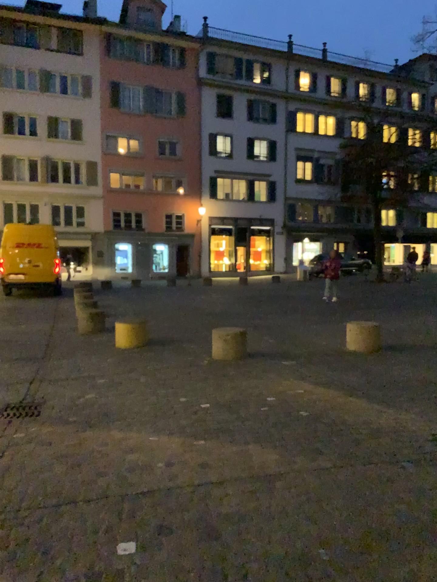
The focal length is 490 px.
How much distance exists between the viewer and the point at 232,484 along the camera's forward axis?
9.62 feet

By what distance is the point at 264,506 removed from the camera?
2.65 m

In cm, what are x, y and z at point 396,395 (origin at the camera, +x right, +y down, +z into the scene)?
(180, 112, 489)

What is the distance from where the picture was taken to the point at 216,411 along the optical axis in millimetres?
4328

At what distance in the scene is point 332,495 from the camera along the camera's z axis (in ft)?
9.10

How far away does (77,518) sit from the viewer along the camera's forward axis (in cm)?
257

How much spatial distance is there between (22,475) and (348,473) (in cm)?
209

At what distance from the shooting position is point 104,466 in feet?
10.6

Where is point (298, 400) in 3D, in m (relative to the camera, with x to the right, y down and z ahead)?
(0.77, 1.11, 4.65)

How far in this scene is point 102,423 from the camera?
13.5ft

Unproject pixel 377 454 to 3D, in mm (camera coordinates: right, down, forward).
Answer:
(1121, 1191, 3398)

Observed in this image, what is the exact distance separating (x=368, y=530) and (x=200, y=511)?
868 mm

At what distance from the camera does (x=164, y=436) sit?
3.76 metres

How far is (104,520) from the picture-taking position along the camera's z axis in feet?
8.33
